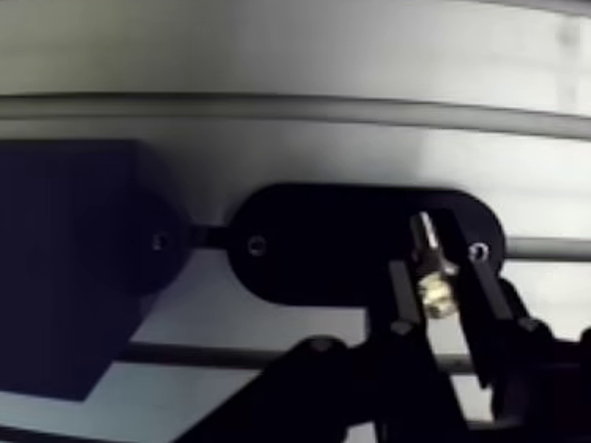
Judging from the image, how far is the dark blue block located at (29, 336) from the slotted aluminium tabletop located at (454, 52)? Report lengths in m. I get 0.177m.
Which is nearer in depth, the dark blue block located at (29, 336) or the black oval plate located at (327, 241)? Should be the dark blue block.
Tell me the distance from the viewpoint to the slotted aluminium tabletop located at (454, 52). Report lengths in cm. About 21.5cm from the camera.
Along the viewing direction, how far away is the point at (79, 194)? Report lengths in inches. It's roughly 6.6in from the lens.
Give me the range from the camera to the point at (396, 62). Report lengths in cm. Around 21.7cm.
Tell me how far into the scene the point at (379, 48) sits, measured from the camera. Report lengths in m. Around 0.216m.
